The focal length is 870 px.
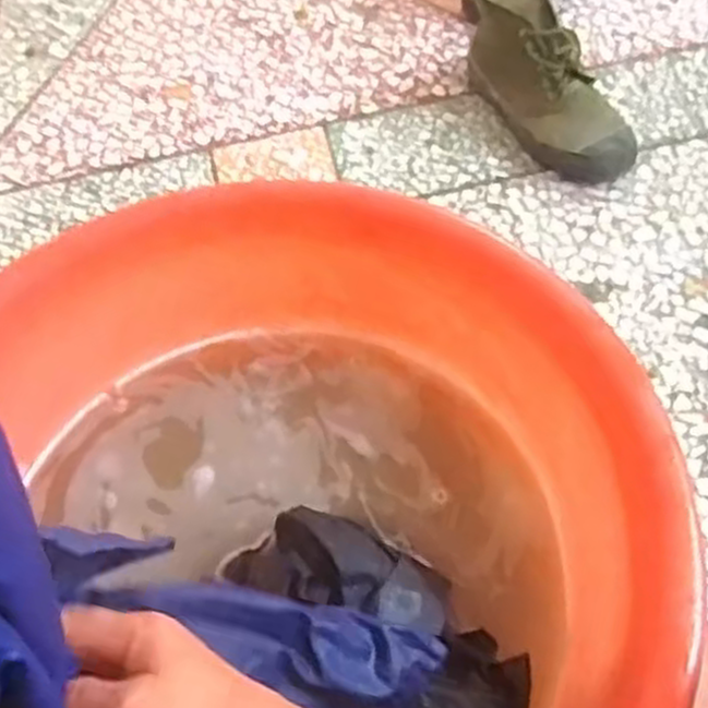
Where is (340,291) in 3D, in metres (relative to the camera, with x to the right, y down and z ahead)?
(-0.013, -0.062, 0.876)

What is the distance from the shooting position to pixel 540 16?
1037mm

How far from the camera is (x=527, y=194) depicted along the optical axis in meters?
1.063

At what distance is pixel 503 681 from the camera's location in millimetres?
714

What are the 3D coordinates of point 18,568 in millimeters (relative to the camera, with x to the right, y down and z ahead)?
(-119, 76, 305)

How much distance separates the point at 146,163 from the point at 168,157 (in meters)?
0.029

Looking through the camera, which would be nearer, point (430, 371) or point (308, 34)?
point (430, 371)

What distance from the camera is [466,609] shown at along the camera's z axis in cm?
75.7

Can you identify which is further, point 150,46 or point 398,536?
point 150,46

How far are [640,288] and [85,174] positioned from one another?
702 mm

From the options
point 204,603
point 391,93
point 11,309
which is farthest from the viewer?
point 391,93

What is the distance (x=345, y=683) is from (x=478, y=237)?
0.388 metres

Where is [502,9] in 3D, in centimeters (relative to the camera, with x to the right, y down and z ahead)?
(17.2, -40.1, 102.6)

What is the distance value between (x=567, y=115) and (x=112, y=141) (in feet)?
1.905

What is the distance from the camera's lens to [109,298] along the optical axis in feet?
2.747

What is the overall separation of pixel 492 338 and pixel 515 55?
0.435 m

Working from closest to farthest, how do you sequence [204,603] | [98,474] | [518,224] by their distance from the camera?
[204,603] → [98,474] → [518,224]

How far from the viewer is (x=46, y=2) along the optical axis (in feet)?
4.315

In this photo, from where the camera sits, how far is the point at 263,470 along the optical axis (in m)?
0.846

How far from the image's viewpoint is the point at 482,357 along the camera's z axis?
0.801m

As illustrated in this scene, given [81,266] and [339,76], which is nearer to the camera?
[81,266]

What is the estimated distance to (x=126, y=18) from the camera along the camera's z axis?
128.8 centimetres

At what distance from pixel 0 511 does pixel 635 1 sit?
120.3cm
